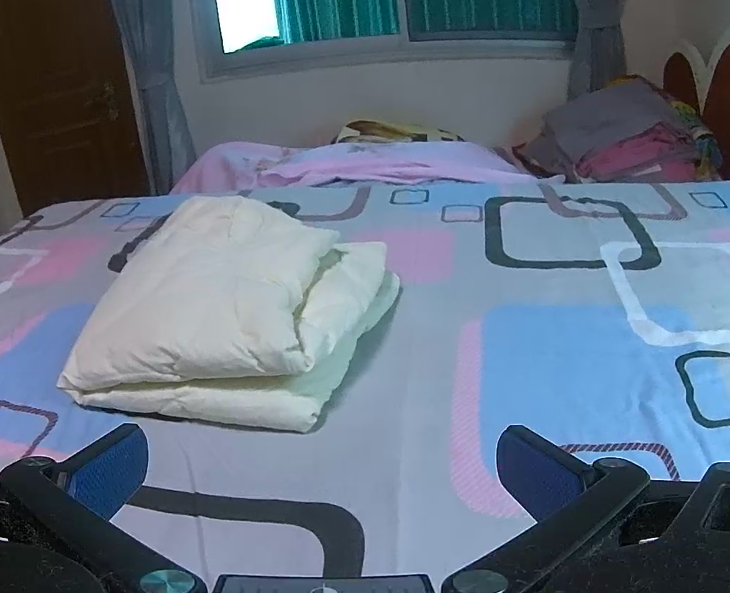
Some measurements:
The point at x=493, y=98 sits deeper in the scene than the point at x=209, y=511, by 1704 millimetres.
Relative to the camera, the point at x=104, y=309 sits at a depth of 495 millimetres.
From the camera's viewpoint, the closer of the point at x=308, y=365 and the point at x=221, y=544 is the point at x=221, y=544.
